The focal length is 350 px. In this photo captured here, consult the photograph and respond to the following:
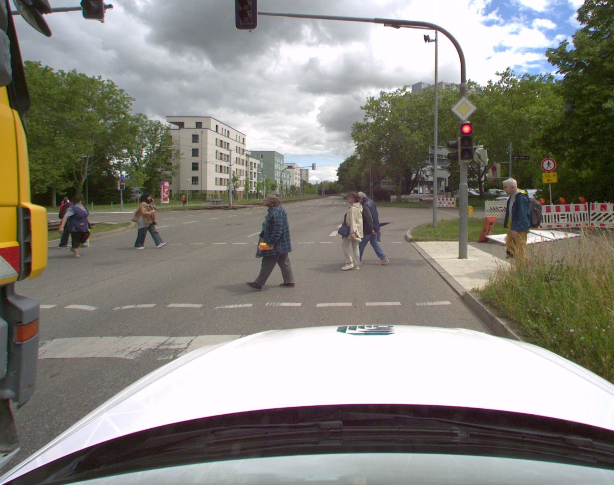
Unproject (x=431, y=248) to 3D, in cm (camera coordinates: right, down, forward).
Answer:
(340, 17, 910)

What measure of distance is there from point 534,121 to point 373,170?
41.0 m

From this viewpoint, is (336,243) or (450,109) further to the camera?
(336,243)

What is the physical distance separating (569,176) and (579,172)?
1.70 ft

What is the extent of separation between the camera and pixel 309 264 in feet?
25.7

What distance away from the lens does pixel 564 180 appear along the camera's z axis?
16186 millimetres

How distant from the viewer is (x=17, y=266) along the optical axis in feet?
6.51

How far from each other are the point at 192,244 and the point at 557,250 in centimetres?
1023

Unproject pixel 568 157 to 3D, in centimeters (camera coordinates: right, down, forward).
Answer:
(1498, -467, 1737)

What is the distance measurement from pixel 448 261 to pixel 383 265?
1.41 meters

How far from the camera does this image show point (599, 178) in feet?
48.4

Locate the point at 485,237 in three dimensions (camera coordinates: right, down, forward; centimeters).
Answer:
(552, -10, 1005)

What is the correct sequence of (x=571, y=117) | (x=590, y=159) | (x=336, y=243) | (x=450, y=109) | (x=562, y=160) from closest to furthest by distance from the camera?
(x=450, y=109) < (x=336, y=243) < (x=571, y=117) < (x=590, y=159) < (x=562, y=160)

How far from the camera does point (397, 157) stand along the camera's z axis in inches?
1690

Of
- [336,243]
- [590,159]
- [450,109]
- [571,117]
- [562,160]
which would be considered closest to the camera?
[450,109]

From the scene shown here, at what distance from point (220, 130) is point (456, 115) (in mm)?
79662

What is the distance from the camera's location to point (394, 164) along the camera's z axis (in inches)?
1881

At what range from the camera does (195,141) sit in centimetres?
7394

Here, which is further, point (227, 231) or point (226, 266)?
point (227, 231)

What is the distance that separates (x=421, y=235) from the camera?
11.2 meters

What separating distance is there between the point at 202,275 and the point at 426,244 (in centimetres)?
611

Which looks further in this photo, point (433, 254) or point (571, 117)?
point (571, 117)

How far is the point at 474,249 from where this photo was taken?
878 cm
